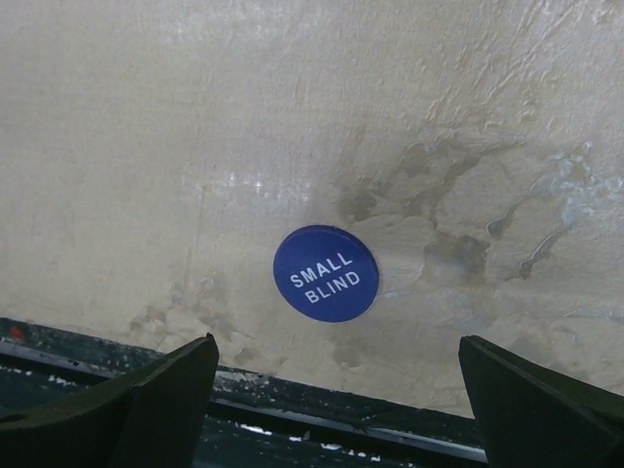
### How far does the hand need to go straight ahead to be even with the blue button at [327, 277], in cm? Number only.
4.4

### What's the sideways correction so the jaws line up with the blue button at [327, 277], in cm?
left: 0.5

